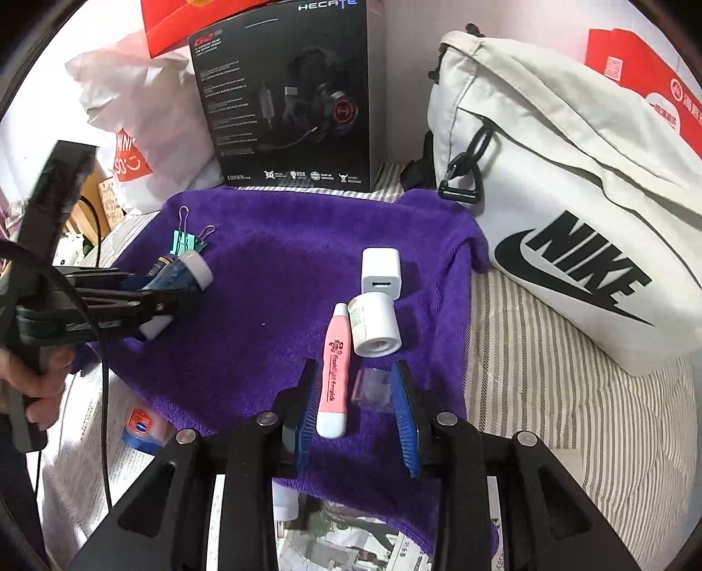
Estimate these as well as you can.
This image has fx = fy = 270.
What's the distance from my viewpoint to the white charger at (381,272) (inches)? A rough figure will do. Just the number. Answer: 7
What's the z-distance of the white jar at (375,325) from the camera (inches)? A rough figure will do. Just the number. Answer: 6
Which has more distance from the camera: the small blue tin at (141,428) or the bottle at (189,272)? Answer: bottle
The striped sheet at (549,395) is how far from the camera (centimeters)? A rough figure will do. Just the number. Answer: 15
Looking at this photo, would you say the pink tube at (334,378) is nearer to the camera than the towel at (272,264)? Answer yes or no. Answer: yes
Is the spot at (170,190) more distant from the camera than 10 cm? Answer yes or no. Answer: yes
